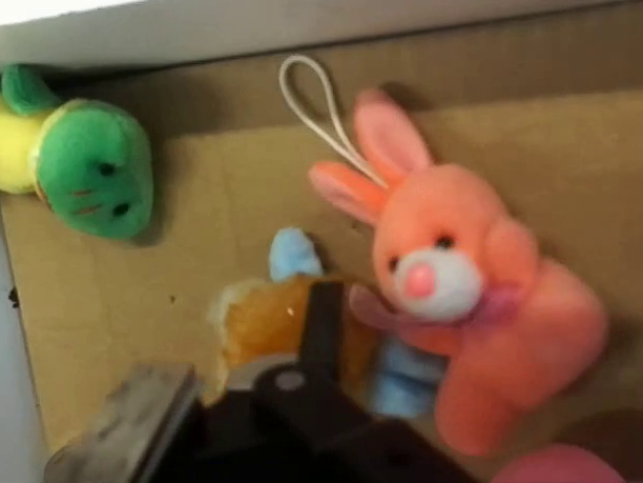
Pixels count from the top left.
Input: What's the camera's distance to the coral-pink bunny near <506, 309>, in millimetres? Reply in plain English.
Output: From the lens, the coral-pink bunny near <506, 309> is about 178 mm away.
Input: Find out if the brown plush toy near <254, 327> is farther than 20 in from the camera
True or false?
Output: false
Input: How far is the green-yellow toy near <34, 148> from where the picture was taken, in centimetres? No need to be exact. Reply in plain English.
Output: Measured from the camera, the green-yellow toy near <34, 148> is 22 cm away.
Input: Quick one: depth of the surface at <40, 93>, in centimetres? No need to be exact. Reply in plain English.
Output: Relative to the camera, the surface at <40, 93> sits at a depth of 22 cm.
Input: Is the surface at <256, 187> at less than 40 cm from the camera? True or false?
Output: true
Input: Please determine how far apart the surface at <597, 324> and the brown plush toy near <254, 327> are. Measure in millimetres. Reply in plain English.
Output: The distance separating the surface at <597, 324> and the brown plush toy near <254, 327> is roughly 88 mm.
